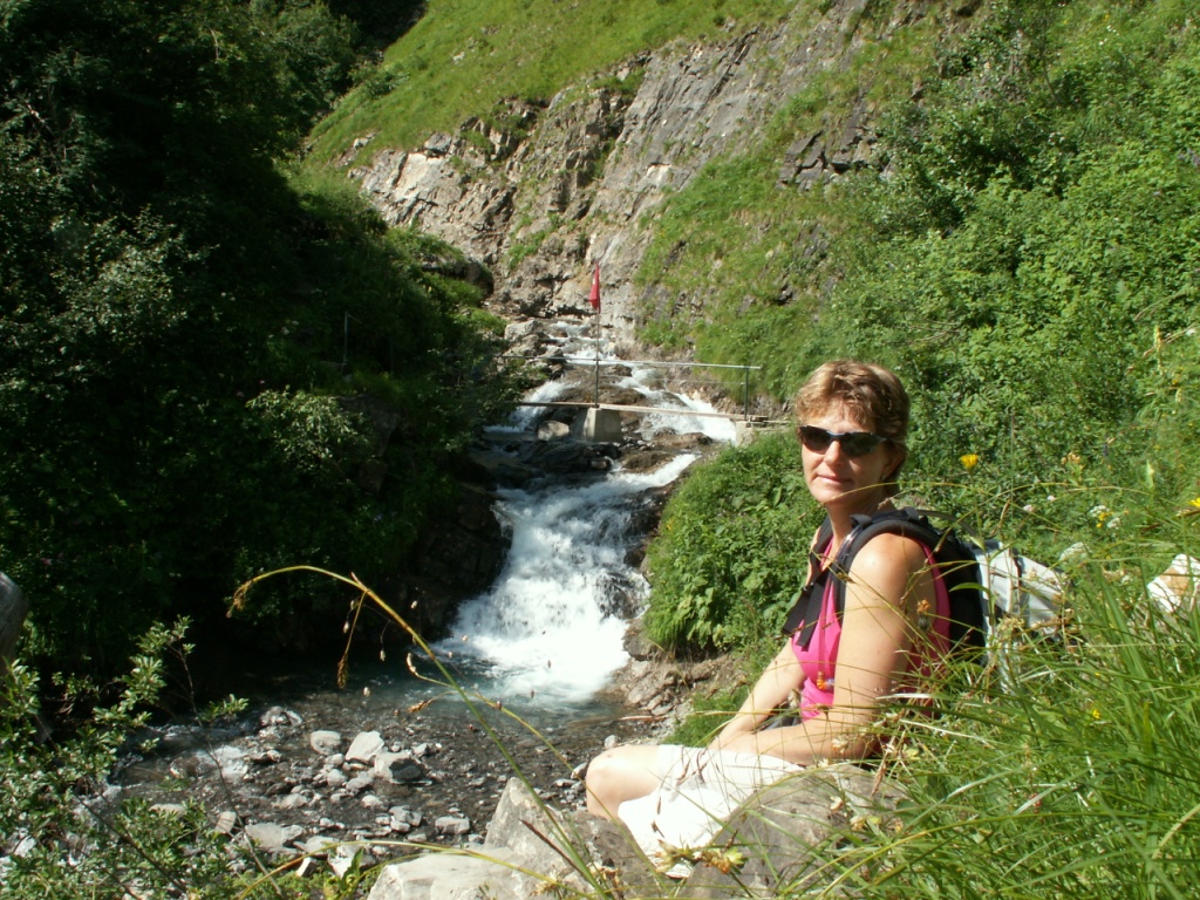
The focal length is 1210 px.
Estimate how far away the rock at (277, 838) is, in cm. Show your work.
Edge pixels: (245, 831), (303, 831)
Real span ≈ 34.3 cm
Apparent span = 303 - 245 = 58 px
Distance from the camera = focal length * real span / apparent span = 1210 * 34.3 / 58 = 715.6 cm
